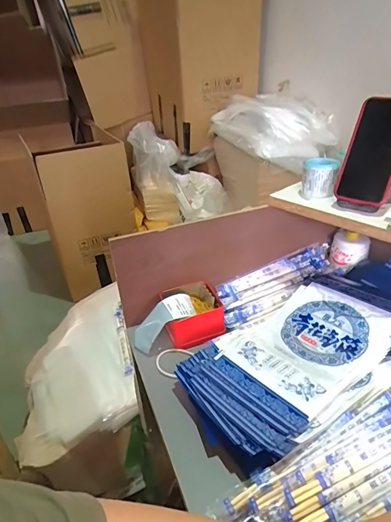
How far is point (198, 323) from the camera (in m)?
0.63
